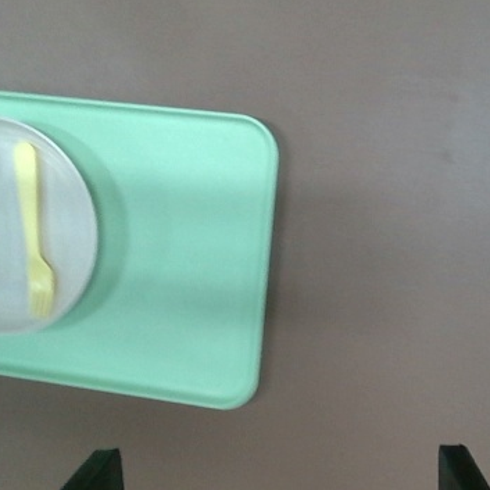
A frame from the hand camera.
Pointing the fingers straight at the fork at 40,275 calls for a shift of 24.1cm left and 0.7cm up.
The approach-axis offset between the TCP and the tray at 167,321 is 33.0cm.
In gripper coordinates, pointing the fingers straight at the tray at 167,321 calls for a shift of 12.4cm left and 3.5cm down.
